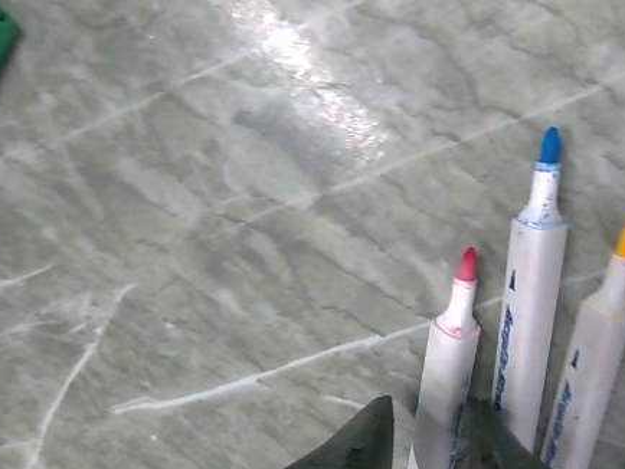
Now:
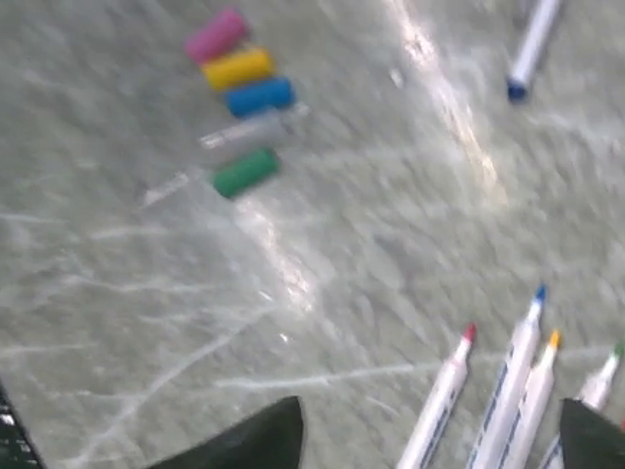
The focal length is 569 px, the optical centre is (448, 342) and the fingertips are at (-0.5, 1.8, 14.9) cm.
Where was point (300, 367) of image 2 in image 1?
[211, 369]
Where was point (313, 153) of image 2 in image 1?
out of view
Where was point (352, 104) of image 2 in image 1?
out of view
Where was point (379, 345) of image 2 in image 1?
[314, 312]
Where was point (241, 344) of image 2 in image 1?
[116, 349]
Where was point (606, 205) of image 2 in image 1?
out of view
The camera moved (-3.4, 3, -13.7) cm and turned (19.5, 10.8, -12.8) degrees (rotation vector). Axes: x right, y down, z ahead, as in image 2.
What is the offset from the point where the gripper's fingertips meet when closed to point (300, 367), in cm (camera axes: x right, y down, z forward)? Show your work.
Match in image 1: (211, 369)
Lens distortion: small
Corrected for the turn = (211, 369) rotated by (-19.5, -10.8, 12.8) degrees = (27, 509)
Parallax in x = 27 - 300 = -273 px
Pixels from centre = 27 - 448 = -421 px
Depth = (focal length · move right - pixels from centre · move ahead) / parallax = (569 · (-3.4) - (-421) · (-13.7)) / (-273) = (-1934.6 - 5767.7) / (-273) = -7702.3 / (-273) = 28.2 cm
Right of the camera = (x - centre x) · depth / focal length = (300 - 448) · 28.2 / 569 = -7.3 cm
Down from the camera = (y - centre y) · depth / focal length = (367 - 342) · 28.2 / 569 = 1.2 cm
From the fingertips = (right, down, depth) - fingertips = (-7.3, 1.2, 28.2) - (-0.5, 1.8, 14.9) = (-6.8, -0.6, 13.3) cm
Would the fingertips close on that exact spot? no
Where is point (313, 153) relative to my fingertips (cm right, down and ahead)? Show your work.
Match in image 1: out of view, so can't triangulate
Estimated depth ≈ 27.4 cm
Right of the camera = (x - centre x) · depth / focal length = (313 - 448) · 27.4 / 569 = -6.5 cm
Down from the camera = (y - centre y) · depth / focal length = (153 - 342) · 27.4 / 569 = -9.1 cm
From the fingertips = (right, down, depth) - fingertips = (-6.5, -9.1, 27.4) - (-0.5, 1.8, 14.9) = (-6.0, -10.9, 12.5) cm
Would the fingertips close on that exact spot? no
